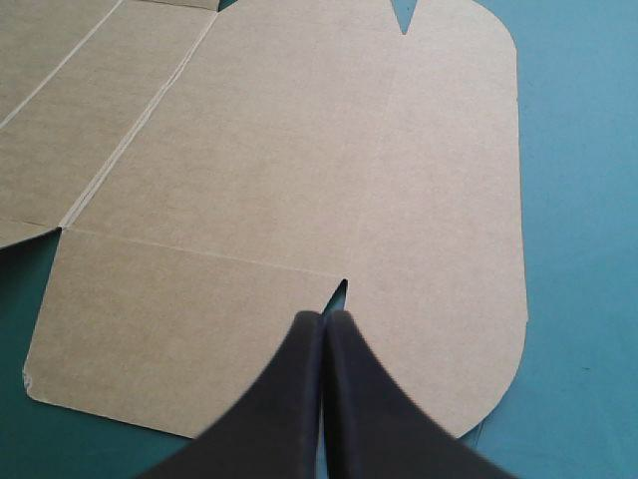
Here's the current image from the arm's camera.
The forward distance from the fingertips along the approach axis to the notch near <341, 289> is 14.6 centimeters.
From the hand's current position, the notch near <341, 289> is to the right.
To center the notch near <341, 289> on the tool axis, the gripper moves 1.1 centimeters to the right and 6.6 centimeters down.
